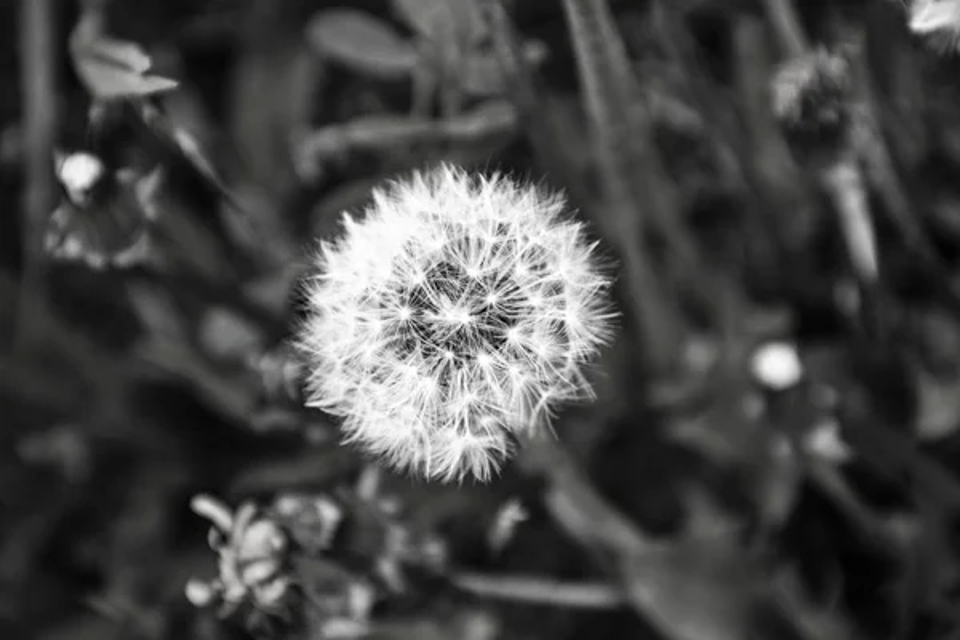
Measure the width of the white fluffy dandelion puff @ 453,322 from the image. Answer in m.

0.045 meters

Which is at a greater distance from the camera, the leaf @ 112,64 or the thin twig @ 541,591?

the thin twig

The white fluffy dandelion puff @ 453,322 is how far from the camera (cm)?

24.6 centimeters

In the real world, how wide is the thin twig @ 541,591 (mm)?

4 millimeters

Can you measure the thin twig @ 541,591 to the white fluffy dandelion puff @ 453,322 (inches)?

2.9 inches

